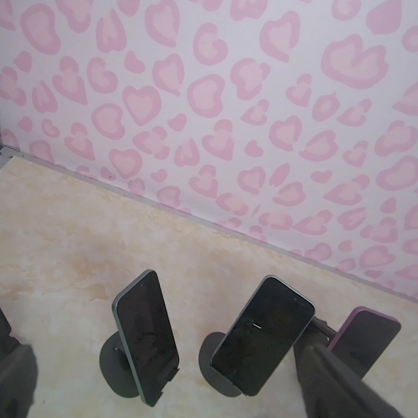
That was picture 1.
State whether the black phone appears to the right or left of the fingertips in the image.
right
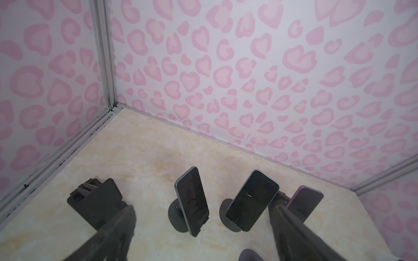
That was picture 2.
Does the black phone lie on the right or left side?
right
